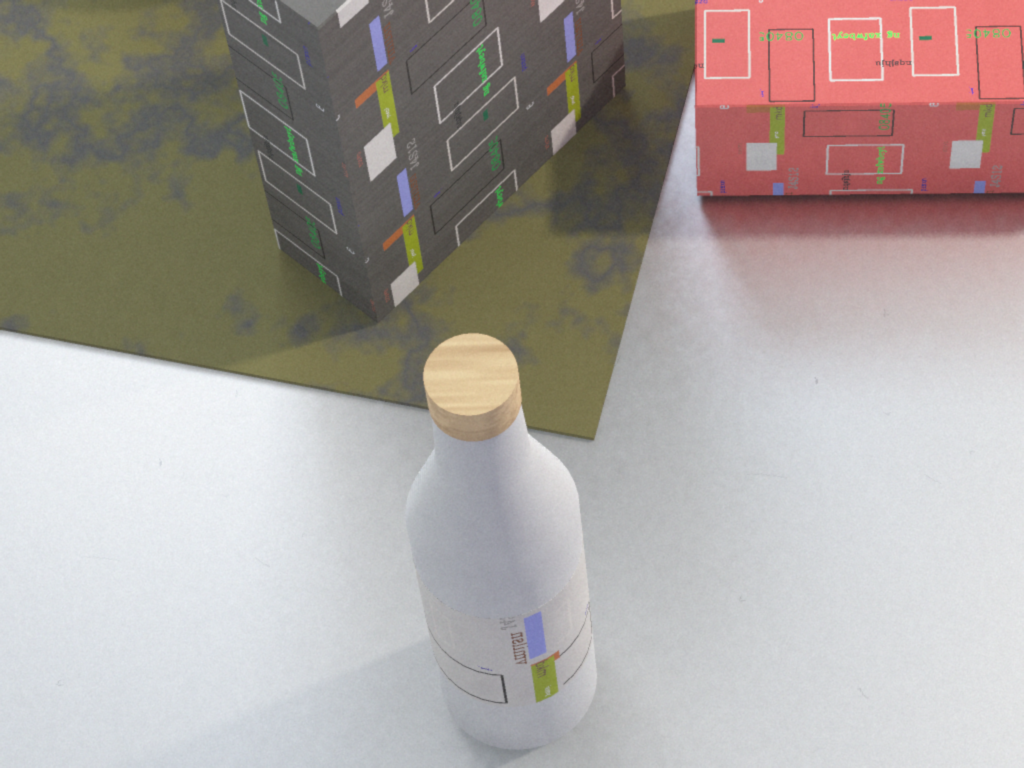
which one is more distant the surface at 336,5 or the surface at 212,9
The surface at 212,9.
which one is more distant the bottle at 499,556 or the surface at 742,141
The surface at 742,141.
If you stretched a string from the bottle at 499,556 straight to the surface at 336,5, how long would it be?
Approx. 208 mm.
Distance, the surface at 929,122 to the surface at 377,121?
Approx. 229 mm.
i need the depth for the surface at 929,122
Approx. 1184 mm.
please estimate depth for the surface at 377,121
Approx. 1114 mm.
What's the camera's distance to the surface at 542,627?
Approx. 1035 mm.
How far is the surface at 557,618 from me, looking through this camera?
Approx. 1037 mm.
